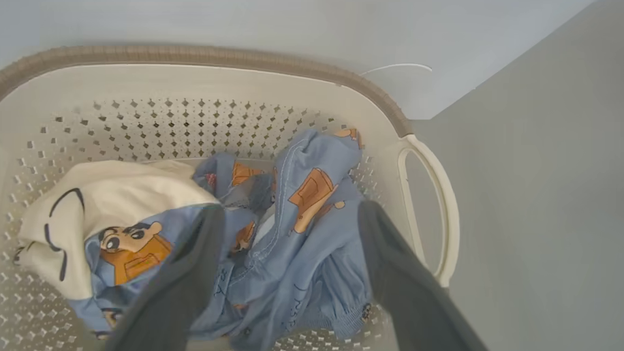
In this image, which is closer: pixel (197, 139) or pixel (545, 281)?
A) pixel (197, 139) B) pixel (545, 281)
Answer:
A
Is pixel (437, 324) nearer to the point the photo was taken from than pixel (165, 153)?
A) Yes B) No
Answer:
A
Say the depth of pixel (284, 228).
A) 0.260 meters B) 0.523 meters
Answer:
A
